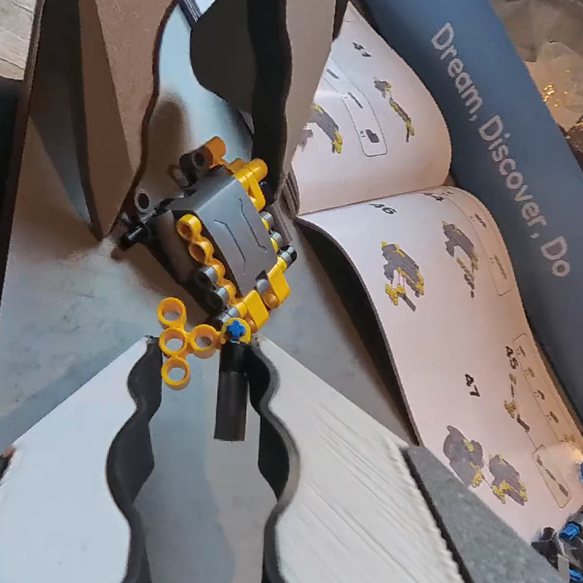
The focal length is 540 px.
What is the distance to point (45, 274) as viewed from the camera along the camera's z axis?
0.158 meters

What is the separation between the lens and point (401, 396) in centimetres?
23.6

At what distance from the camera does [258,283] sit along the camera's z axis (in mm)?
193

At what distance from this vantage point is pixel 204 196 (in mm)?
180

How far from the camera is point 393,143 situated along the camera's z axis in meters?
0.294

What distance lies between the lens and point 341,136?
26.9cm

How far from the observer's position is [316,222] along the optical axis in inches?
9.48

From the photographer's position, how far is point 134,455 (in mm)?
94
